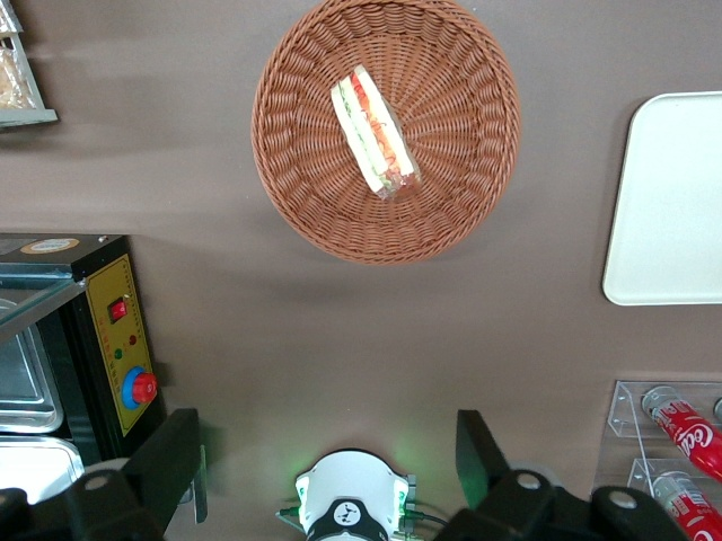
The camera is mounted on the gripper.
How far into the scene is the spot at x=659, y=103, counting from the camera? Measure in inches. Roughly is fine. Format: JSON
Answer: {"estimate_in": 20}
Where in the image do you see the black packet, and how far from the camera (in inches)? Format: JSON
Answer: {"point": null, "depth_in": null}
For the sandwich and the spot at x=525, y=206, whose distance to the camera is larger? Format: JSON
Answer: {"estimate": "spot at x=525, y=206"}
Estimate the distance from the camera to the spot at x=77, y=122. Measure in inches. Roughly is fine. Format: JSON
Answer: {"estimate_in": 21}
